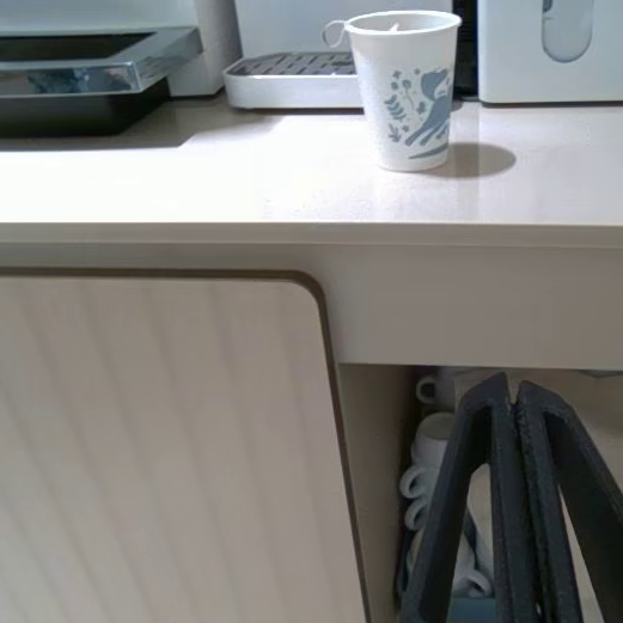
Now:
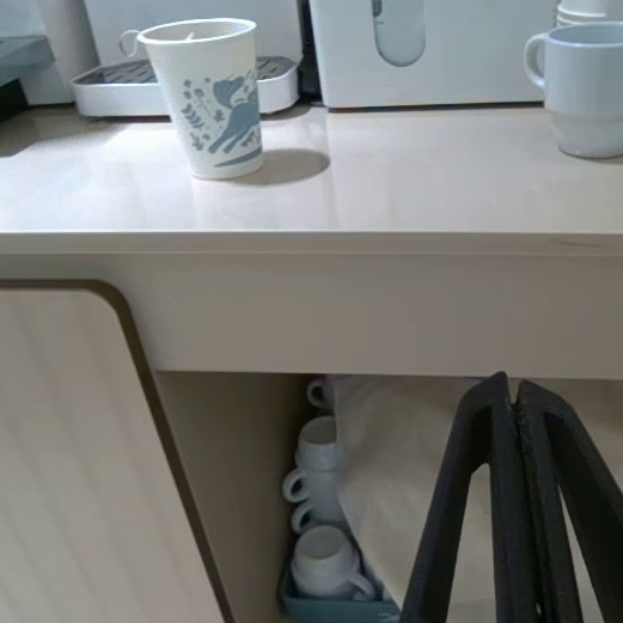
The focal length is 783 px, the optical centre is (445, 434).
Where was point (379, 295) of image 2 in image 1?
[586, 288]
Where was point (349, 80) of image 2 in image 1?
[511, 75]
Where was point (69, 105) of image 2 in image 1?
[213, 97]
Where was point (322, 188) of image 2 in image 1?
[515, 181]
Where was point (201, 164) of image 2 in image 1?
[394, 156]
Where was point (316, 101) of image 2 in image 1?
[469, 95]
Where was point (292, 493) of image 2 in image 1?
[409, 489]
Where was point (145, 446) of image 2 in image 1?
[318, 438]
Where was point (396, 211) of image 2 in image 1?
[606, 204]
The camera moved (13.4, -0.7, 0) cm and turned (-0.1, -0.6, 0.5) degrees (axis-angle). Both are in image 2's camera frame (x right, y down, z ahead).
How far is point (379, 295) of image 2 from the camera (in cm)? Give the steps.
In image 1: (586, 288)
Lens distortion: small
Corrected for the turn = (586, 288) rotated by (0.1, 0.6, -0.5) degrees = (593, 285)
Parallax in x = 593 - 379 = 214 px
Pixels from centre = 593 - 445 = 148 px
Depth = (focal length × move right - pixels from centre × move ahead) / parallax = (783 × 13.4 - 148 × 0) / 214 = (10492.2 - 0) / 214 = 10492.2 / 214 = 49.0 cm
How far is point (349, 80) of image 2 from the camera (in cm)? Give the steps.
In image 1: (511, 75)
Lens distortion: small
Corrected for the turn = (511, 75) rotated by (0.1, 0.6, -0.5) degrees = (516, 72)
Parallax in x = 516 - 349 = 167 px
Pixels from centre = 516 - 445 = 71 px
Depth = (focal length × move right - pixels from centre × move ahead) / parallax = (783 × 13.4 - 71 × 0) / 167 = (10492.2 - 0) / 167 = 10492.2 / 167 = 62.8 cm
